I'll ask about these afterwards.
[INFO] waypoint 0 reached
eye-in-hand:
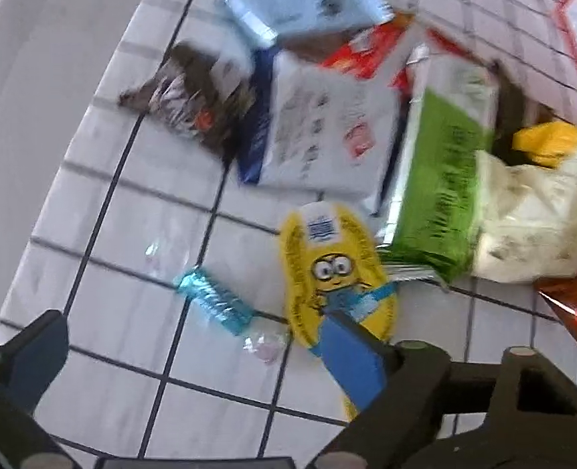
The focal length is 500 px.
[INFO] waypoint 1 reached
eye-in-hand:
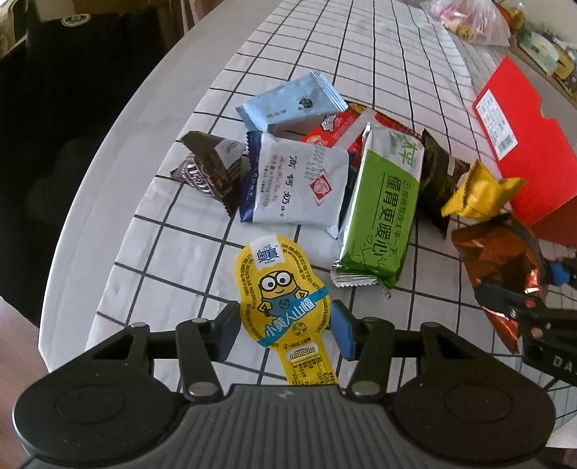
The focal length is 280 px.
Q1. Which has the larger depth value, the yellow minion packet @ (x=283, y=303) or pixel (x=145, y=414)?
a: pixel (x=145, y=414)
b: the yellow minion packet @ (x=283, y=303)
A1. b: the yellow minion packet @ (x=283, y=303)

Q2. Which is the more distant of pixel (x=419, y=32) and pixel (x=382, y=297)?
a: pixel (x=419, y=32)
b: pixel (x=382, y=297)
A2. a: pixel (x=419, y=32)

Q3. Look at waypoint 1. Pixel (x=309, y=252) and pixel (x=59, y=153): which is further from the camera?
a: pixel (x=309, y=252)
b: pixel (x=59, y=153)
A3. b: pixel (x=59, y=153)

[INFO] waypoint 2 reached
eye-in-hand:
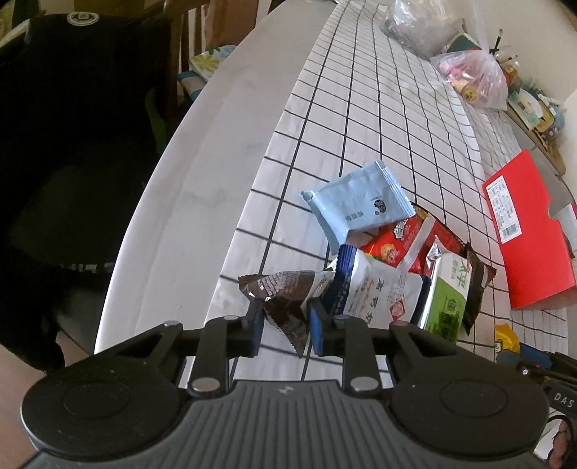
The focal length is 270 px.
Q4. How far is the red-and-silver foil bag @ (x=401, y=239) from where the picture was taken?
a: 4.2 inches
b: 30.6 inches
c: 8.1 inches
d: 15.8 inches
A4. c: 8.1 inches

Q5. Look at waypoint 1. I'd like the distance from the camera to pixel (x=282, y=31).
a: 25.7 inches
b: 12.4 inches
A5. b: 12.4 inches

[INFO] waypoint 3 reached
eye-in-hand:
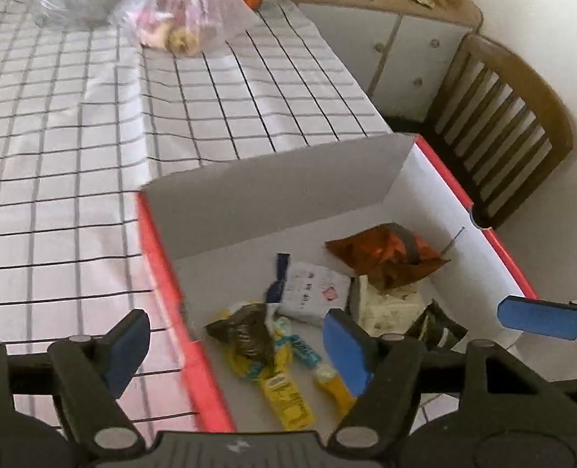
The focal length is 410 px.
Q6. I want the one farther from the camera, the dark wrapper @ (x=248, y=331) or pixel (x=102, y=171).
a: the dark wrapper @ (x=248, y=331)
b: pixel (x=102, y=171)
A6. b: pixel (x=102, y=171)

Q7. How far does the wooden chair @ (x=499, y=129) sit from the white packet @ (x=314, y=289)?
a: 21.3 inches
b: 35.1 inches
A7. b: 35.1 inches

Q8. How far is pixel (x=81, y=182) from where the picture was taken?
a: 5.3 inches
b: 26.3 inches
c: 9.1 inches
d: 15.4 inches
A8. d: 15.4 inches

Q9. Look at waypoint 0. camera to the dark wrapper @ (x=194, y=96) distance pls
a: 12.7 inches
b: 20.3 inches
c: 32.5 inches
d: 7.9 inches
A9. d: 7.9 inches

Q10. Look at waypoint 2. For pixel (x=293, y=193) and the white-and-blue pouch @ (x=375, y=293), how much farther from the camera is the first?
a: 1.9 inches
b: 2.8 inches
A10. a: 1.9 inches

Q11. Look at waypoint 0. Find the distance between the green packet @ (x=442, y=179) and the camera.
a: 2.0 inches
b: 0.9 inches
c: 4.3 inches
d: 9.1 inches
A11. d: 9.1 inches

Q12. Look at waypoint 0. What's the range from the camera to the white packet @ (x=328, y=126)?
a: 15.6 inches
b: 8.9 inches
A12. b: 8.9 inches

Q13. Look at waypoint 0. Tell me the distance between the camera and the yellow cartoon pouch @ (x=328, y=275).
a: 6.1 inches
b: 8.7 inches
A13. b: 8.7 inches

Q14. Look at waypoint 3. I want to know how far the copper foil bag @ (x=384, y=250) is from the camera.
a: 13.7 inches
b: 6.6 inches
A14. a: 13.7 inches

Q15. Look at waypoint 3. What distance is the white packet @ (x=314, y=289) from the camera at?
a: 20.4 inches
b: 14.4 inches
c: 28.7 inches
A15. b: 14.4 inches

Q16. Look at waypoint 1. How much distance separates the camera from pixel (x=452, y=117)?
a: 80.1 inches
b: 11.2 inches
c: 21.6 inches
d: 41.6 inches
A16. b: 11.2 inches

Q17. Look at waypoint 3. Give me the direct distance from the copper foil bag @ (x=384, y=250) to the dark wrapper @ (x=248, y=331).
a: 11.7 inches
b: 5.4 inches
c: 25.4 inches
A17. b: 5.4 inches

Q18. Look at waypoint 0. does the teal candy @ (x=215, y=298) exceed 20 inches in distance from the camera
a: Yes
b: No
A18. b: No

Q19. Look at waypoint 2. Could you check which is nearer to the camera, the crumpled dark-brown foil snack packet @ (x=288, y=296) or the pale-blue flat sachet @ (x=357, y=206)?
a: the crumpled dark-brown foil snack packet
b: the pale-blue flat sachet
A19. a: the crumpled dark-brown foil snack packet

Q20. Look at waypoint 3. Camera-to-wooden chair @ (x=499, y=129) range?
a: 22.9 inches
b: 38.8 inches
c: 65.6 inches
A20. b: 38.8 inches

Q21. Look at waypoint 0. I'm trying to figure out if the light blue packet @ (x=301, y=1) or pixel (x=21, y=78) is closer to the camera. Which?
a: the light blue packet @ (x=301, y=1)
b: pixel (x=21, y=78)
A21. b: pixel (x=21, y=78)

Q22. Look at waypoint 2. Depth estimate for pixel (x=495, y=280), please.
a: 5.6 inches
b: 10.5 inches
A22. b: 10.5 inches

